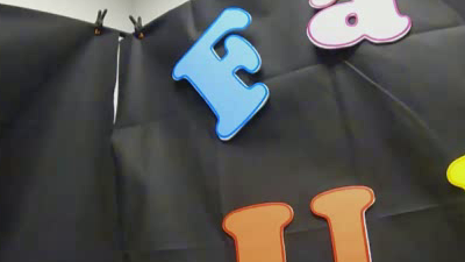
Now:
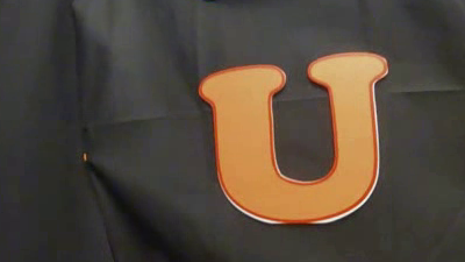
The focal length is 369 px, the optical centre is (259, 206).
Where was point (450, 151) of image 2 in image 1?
[431, 258]
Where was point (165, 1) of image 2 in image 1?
[190, 141]
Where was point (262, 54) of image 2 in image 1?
[272, 191]
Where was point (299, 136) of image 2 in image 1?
[306, 260]
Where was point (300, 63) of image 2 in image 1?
[304, 199]
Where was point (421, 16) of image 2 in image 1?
[397, 147]
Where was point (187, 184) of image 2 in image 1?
out of view
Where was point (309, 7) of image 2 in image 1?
[308, 148]
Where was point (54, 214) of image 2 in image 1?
out of view
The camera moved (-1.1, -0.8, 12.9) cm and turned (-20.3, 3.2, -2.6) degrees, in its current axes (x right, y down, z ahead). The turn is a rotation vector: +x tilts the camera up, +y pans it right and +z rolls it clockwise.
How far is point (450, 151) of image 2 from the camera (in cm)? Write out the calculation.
Match in image 1: (431, 258)
Lens distortion: too large to triangulate
Estimated depth ~ 48.6 cm
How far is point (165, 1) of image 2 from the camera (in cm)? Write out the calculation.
Match in image 1: (190, 141)
Lens distortion: too large to triangulate
Estimated depth ~ 63.1 cm
